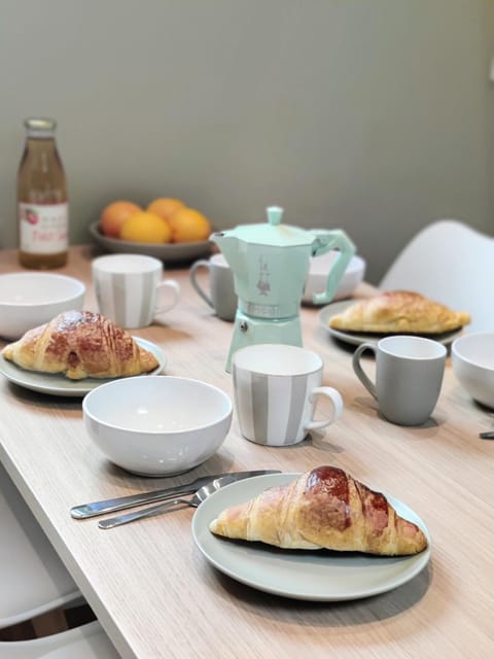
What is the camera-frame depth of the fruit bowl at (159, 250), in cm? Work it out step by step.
Edge pixels: (89, 232), (211, 253)
True size across the line of sight ≈ 24.1 cm
Size in pixels = √((211 - 89)² + (253 - 232)²) = 124 px
Focal length ≈ 900 px
Distance = focal length · true size / size in pixels = 900 · 24.1 / 124 = 174.9 cm
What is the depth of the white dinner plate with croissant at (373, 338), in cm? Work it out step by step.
Edge pixels: (320, 310), (449, 344)
True size across the line of sight ≈ 20.6 cm
Size in pixels = √((449 - 320)² + (344 - 310)²) = 133 px
Distance = focal length · true size / size in pixels = 900 · 20.6 / 133 = 139.4 cm
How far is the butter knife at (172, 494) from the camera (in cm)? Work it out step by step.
Edge pixels: (71, 515), (277, 469)
True size across the line of sight ≈ 21.4 cm
Size in pixels = √((277 - 71)² + (515 - 469)²) = 211 px
Distance = focal length · true size / size in pixels = 900 · 21.4 / 211 = 91.3 cm
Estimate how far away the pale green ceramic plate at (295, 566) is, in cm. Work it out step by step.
Edge pixels: (195, 512), (426, 566)
True size across the line of sight ≈ 20.9 cm
Size in pixels = √((426 - 195)² + (566 - 512)²) = 237 px
Distance = focal length · true size / size in pixels = 900 · 20.9 / 237 = 79.4 cm
